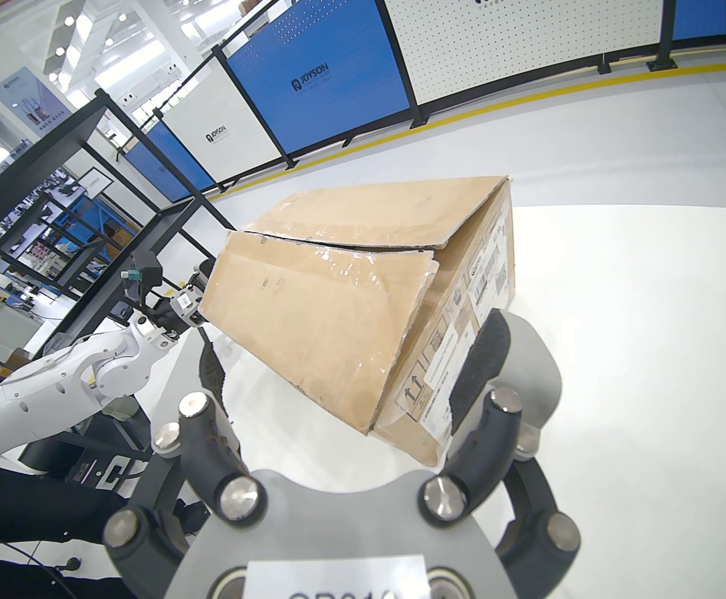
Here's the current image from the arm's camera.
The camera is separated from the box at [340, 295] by 17.4 centimetres.
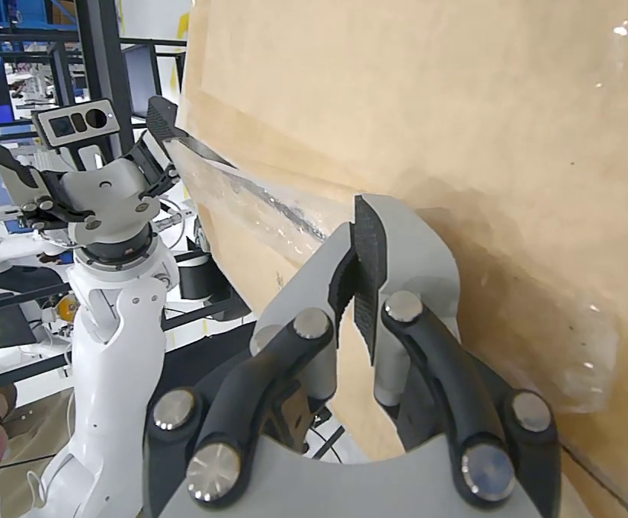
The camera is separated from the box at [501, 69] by 9.1 centimetres.
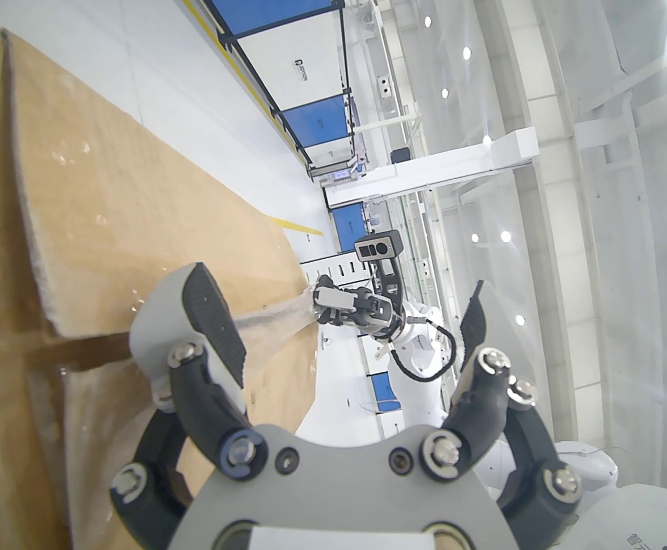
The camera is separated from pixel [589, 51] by 360.5 centimetres.
